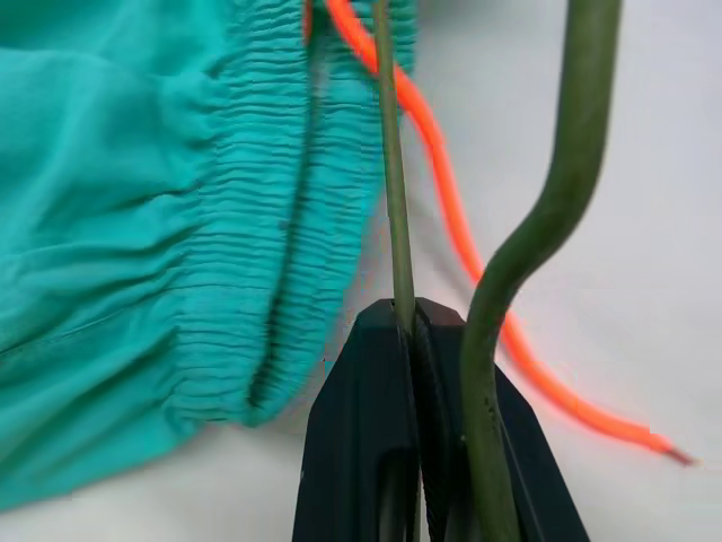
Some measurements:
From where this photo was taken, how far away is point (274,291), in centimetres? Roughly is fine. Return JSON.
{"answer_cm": 10}

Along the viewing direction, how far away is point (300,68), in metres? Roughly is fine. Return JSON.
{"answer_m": 0.11}

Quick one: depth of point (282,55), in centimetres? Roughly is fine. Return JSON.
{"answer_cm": 11}

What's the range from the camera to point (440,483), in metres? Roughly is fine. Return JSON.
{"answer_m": 0.06}

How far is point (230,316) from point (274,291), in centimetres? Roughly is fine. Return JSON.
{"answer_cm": 1}

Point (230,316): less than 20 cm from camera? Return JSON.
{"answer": true}

